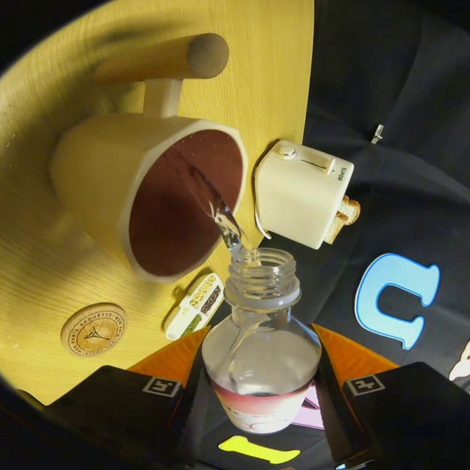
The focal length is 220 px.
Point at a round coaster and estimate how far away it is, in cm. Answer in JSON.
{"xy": [93, 330], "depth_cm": 15.4}
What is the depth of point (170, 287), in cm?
29.6
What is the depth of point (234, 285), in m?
0.096
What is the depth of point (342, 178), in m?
0.344
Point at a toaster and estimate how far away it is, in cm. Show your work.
Location: (301, 192)
Edges: (254, 180), (339, 209)
Size in pixels = sqrt((339 - 254)**2 + (209 - 180)**2) = 90 px
Physical size ~ 15.8 cm
Distance = focal length * physical size / size in pixels = 220 * 15.8 / 90 = 38.6 cm
